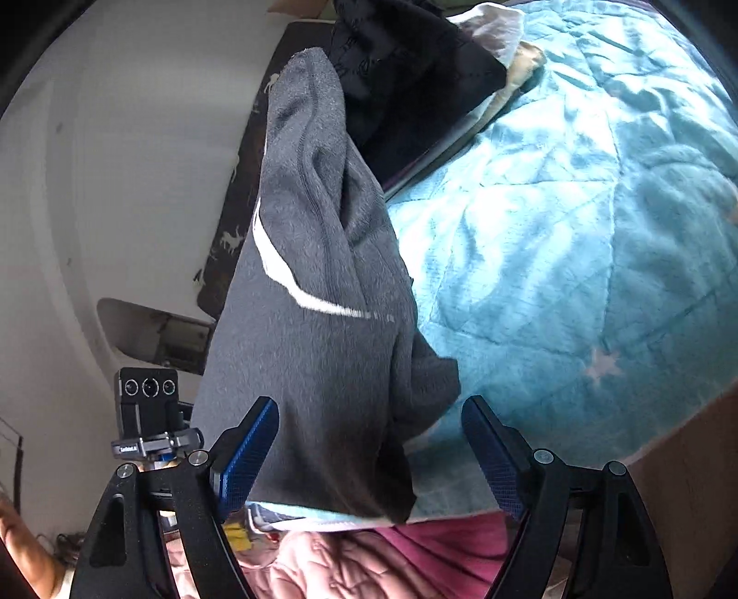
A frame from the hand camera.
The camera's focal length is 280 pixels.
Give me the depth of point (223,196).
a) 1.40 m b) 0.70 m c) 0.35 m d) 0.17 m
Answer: a
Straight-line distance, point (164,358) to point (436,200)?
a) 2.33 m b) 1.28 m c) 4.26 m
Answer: c
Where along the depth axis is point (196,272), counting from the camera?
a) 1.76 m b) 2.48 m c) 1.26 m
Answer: a
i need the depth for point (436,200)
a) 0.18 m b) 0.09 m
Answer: a
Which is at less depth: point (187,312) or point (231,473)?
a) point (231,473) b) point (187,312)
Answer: a
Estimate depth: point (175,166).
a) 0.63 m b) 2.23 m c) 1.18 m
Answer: c
